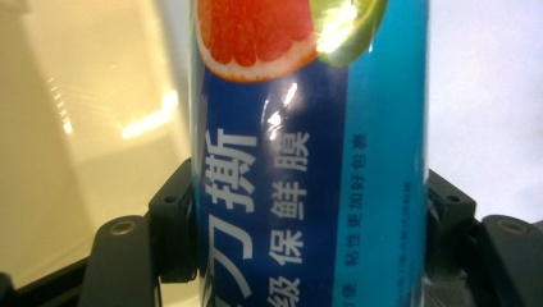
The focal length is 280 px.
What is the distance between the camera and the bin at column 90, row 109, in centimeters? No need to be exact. 29 cm
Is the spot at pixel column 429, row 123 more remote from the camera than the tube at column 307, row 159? yep
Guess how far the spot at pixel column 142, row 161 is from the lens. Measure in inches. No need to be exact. 12 in
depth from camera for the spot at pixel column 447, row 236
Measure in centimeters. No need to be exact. 6 cm
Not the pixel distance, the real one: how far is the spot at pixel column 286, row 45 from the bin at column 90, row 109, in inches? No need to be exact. 12 in
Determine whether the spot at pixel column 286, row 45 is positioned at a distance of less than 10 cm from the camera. yep
